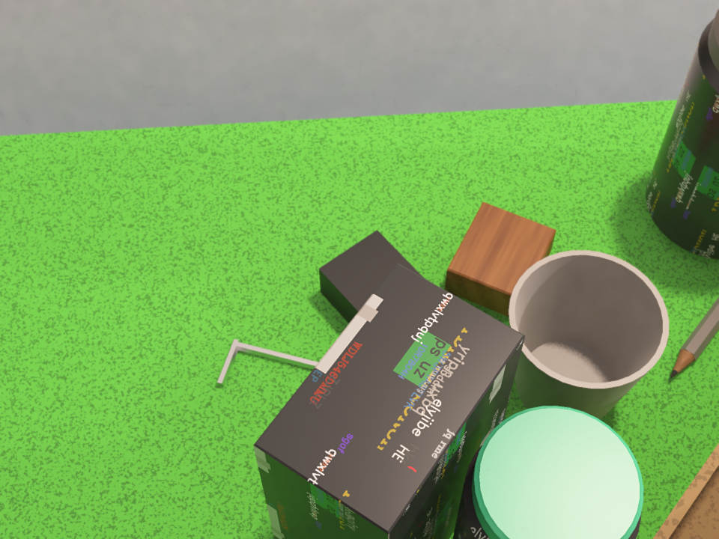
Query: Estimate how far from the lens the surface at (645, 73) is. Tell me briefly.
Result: Maybe 1070 mm.
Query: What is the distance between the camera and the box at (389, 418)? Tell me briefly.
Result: About 428 mm.
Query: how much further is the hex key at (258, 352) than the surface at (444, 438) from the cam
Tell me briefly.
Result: The hex key at (258, 352) is 197 mm farther back.
